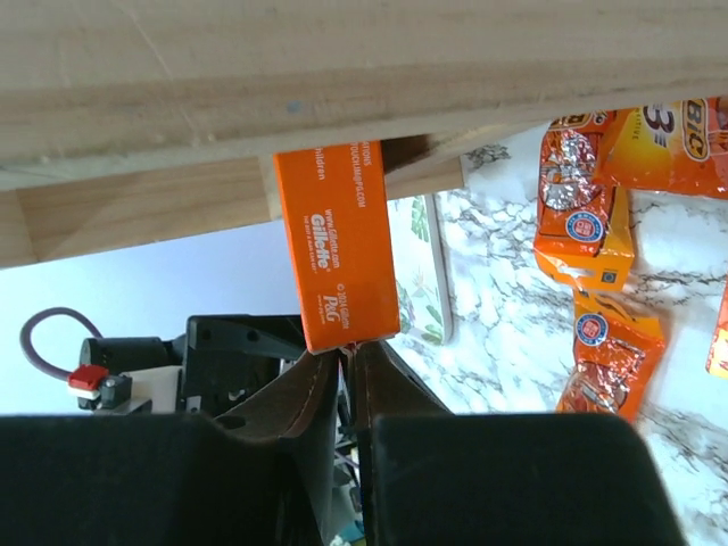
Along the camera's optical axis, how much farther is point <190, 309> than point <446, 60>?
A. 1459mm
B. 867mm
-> B
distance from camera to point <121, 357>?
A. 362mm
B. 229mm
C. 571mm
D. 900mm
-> A
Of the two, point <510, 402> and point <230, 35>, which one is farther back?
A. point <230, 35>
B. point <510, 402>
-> B
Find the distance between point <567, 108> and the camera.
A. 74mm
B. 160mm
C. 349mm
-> A
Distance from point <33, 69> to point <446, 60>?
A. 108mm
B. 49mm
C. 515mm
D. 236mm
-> B
